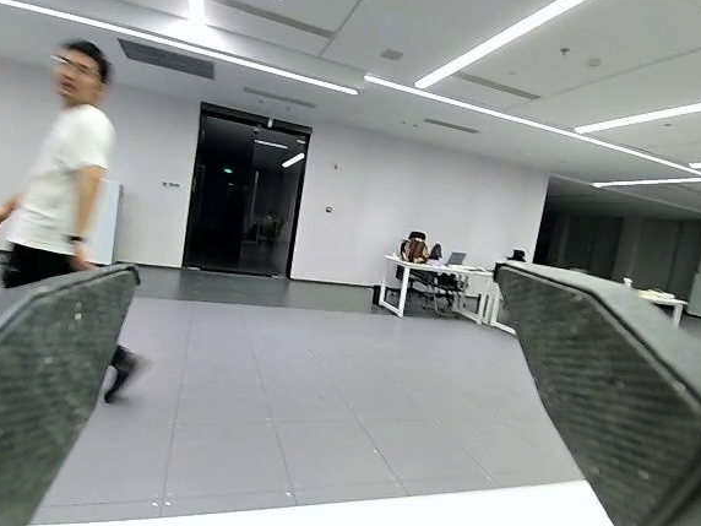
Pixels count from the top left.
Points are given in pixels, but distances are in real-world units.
est. distance the spot at (632, 397) to the spot at (655, 513)	2.1 cm
nearest pick (the spot at (256, 434), the spot at (606, 408))	the spot at (606, 408)
the spot at (632, 397) z distance from camera	6.9 cm
the spot at (545, 334) depth (from camera)	8.5 cm
